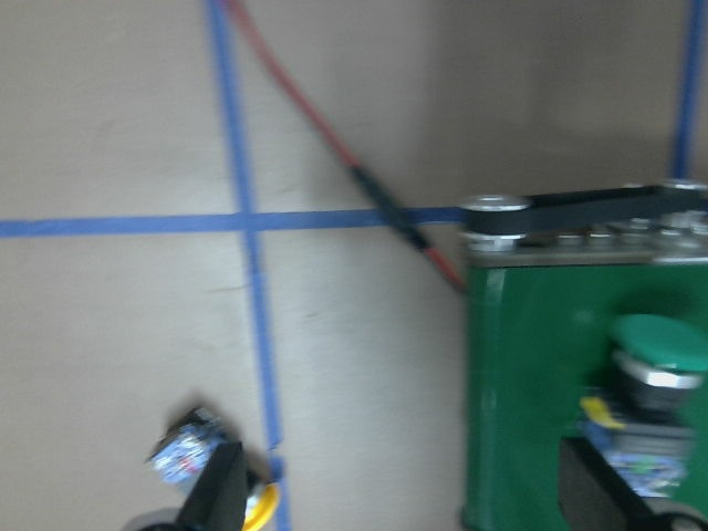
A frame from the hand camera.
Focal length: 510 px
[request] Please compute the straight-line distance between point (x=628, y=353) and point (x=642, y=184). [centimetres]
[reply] About 10.3 centimetres.
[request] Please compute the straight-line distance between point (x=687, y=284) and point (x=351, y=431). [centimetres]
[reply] About 20.8 centimetres.
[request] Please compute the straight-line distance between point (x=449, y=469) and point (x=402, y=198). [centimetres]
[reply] About 18.6 centimetres.
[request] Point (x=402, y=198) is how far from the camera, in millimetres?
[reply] About 282 millimetres.
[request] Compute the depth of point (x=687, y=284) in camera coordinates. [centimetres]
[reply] About 22.4 centimetres.
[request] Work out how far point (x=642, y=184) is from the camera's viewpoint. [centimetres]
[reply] About 28.1 centimetres.
